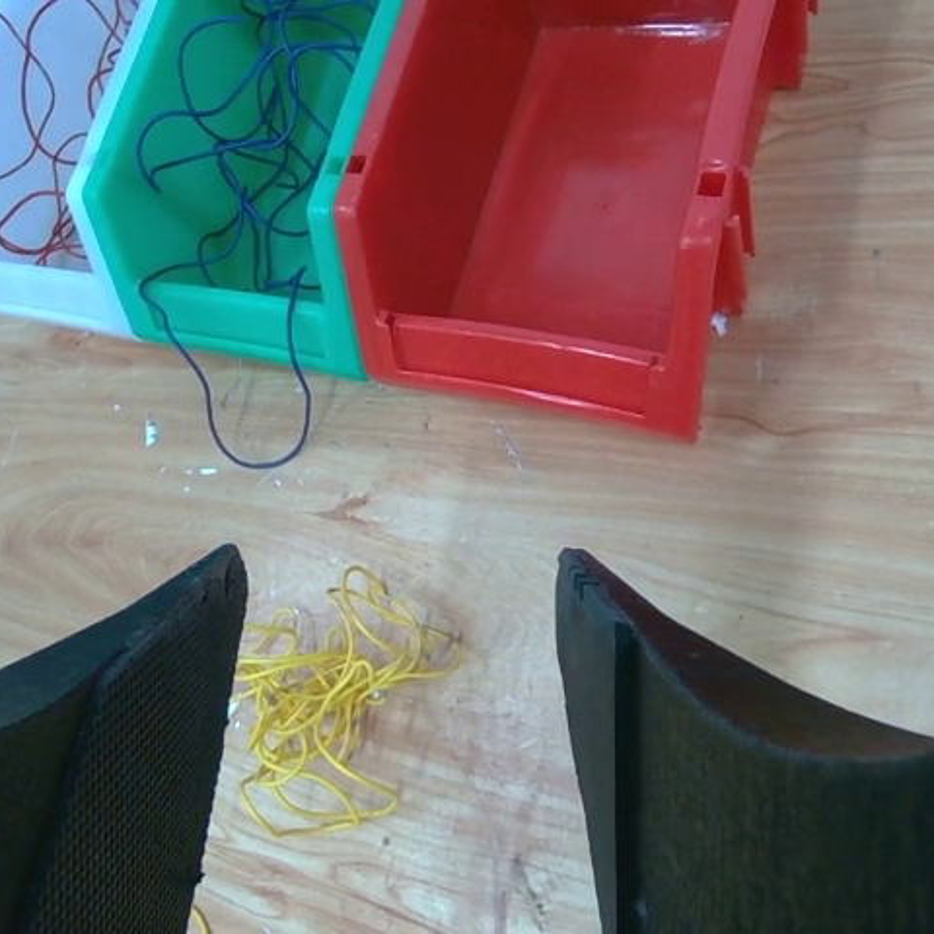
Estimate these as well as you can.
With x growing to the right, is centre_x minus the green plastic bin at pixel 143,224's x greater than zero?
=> yes
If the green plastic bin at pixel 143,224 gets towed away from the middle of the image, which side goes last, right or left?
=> right
